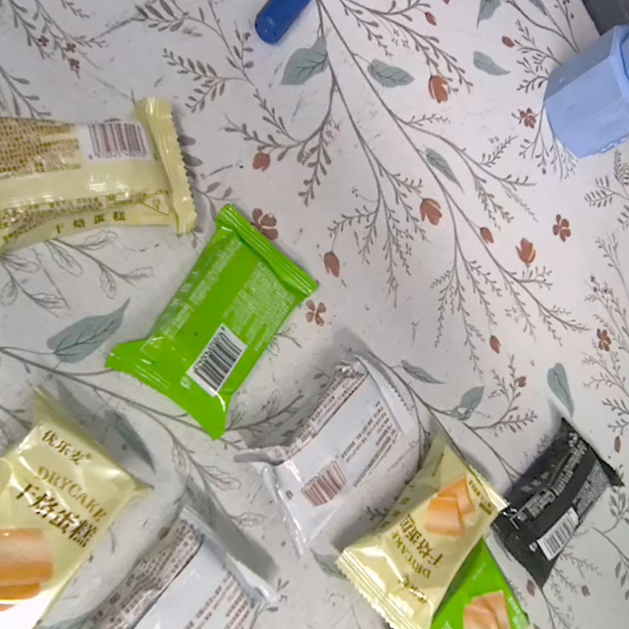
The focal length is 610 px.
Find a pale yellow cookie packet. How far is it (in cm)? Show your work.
Location: (402, 566)
Endpoints: (376, 608), (480, 475)
Span in the image = sqrt((480 - 376)^2 + (608 - 475)^2) = 169 px
Real span: about 8.1 cm
Depth = focal length * real span / span in the image = 610 * 8.1 / 169 = 29.2 cm
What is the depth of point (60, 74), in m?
0.254
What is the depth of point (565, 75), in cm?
40.0
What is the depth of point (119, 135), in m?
0.236
